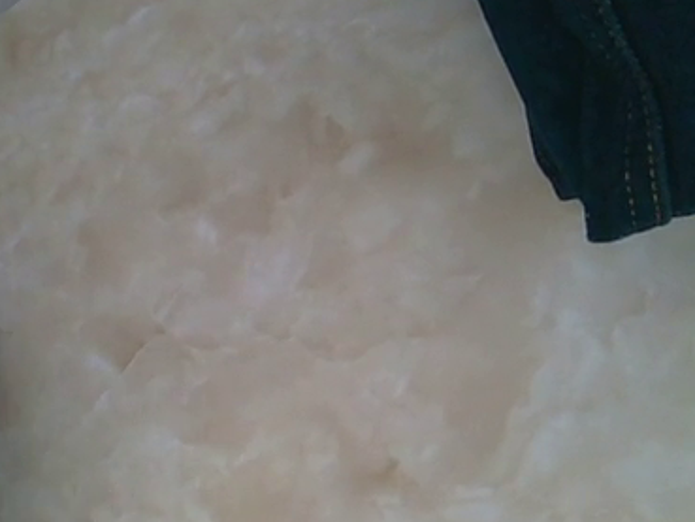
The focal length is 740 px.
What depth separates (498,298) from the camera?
28.1cm

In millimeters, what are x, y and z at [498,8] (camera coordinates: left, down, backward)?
(-47, -80, -244)

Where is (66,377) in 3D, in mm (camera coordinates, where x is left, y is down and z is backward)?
(142, 59, -361)

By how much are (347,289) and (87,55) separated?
0.224m

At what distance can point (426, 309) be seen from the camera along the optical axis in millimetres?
292

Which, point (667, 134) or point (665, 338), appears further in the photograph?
point (665, 338)

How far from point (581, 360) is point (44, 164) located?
11.99 inches

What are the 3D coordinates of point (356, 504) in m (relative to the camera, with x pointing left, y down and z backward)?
(-0.003, 0.093, -0.283)

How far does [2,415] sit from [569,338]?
287 millimetres

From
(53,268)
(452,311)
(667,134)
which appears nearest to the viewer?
(667,134)

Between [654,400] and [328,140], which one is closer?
[654,400]

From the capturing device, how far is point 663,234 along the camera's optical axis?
0.264 meters

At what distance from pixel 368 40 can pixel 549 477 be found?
0.646ft

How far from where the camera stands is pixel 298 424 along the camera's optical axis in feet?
0.990

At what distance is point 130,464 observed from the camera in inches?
13.06

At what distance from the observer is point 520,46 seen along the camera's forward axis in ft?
0.777

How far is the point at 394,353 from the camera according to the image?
29.3cm

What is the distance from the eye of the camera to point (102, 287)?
36.6 centimetres

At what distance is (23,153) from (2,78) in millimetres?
63

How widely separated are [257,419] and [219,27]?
7.82 inches

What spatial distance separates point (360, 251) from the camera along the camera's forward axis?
31.0 cm

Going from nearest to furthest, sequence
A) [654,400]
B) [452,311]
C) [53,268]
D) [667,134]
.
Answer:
[667,134]
[654,400]
[452,311]
[53,268]

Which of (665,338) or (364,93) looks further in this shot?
(364,93)
